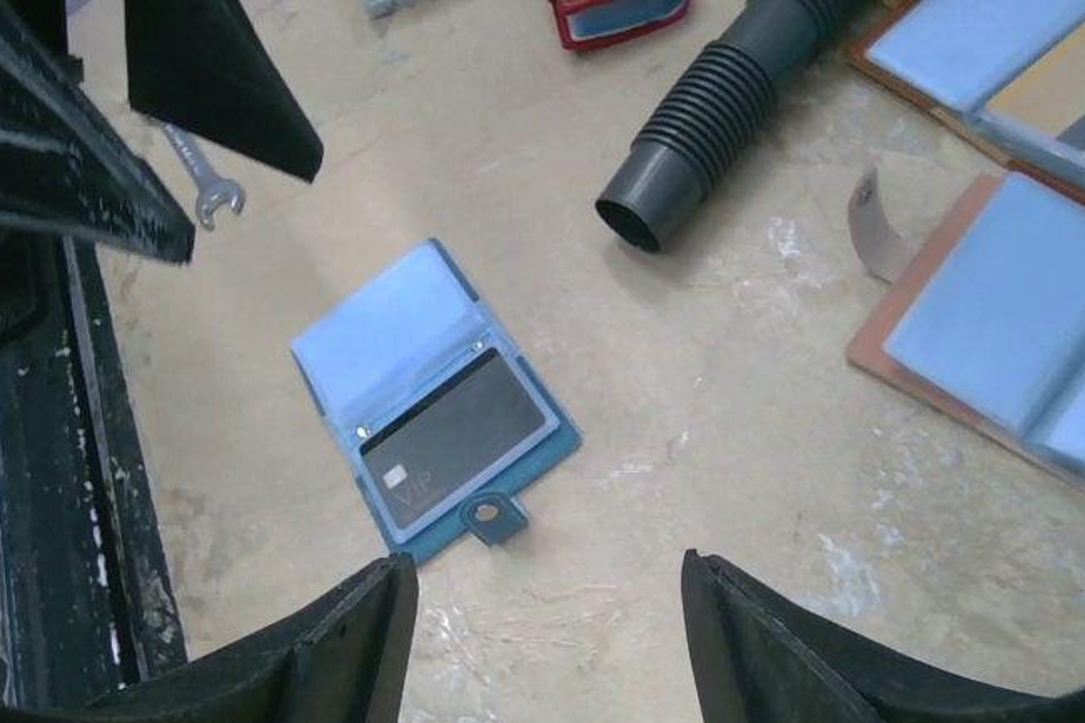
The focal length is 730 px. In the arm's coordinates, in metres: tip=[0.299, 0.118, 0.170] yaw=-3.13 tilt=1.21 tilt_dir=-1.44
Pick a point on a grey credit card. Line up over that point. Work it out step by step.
Grey credit card: pixel (474, 418)
Where the gripper would land: (676, 671)
Offset right in the picture: about -0.086 m
Offset up in the picture: about 0.118 m
Picture right, in the arm's axes = (cos(yaw), sin(yaw)) = (cos(-3.13), sin(-3.13)) = (-1.000, -0.012)
Picture up, in the arm's axes = (-sin(yaw), cos(yaw)) = (0.012, -1.000)
Move = offset right * picture right + offset up * picture up = -0.086 * (-1.000, -0.012) + 0.118 * (0.012, -1.000) = (0.087, -0.117) m
New position = tip + move = (0.299, 0.118) + (0.087, -0.117) = (0.386, 0.001) m
Distance to move = sqrt(0.087^2 + (-0.117)^2) = 0.146 m
Lined up before the move (within 0.02 m)? 0.146 >= 0.02, so no
